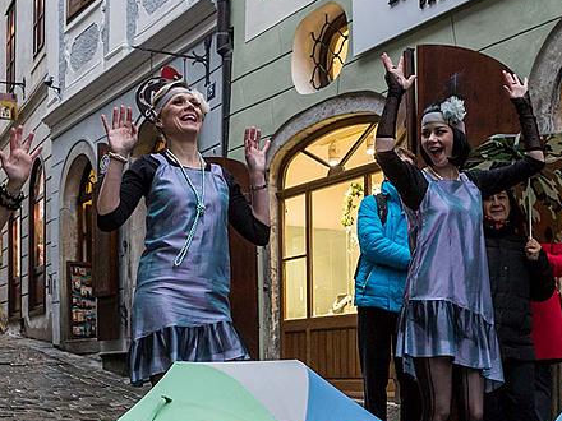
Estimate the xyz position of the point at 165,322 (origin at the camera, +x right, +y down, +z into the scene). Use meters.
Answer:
(-0.39, 0.38, 4.19)

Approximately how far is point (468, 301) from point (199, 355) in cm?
119

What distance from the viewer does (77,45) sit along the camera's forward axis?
60.4ft

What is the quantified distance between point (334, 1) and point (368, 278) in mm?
5131

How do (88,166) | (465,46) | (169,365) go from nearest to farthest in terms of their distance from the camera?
(169,365) < (465,46) < (88,166)

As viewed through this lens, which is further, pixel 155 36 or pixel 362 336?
pixel 155 36

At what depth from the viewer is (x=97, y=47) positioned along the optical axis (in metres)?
17.5

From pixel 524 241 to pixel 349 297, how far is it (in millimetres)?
5547

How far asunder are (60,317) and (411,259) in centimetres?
1380

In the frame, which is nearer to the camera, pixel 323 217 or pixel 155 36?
pixel 323 217

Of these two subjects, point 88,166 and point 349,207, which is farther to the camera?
point 88,166

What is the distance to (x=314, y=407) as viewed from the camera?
315cm

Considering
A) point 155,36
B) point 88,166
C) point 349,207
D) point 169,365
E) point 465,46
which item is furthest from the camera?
point 88,166

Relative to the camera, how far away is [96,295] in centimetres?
1694

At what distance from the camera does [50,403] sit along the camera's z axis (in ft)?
34.6

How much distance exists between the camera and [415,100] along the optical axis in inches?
323

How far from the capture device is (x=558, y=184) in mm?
6233

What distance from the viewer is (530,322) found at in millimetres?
6215

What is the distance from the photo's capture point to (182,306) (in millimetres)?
4210

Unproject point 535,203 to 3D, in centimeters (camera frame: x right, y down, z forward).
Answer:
(128, -3, 631)

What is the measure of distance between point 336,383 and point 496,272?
18.2 ft

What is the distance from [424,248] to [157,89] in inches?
47.6

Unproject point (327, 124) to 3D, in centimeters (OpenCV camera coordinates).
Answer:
(42, -79, 1142)
